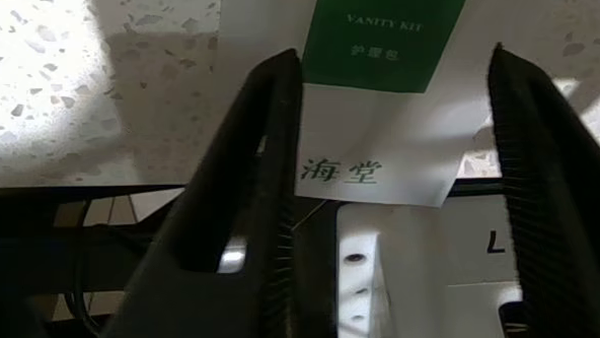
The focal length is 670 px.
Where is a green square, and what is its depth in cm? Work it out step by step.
Pixel: (385, 15)
Edges: (311, 21), (445, 44)
Size in pixels = √((445 - 311)² + (44 - 21)²) = 136 px
True size ≈ 3.1 cm
Distance = focal length · true size / size in pixels = 670 · 3.1 / 136 = 15.3 cm
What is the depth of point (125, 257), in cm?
32.2
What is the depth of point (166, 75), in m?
0.150
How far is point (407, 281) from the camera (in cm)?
30.2
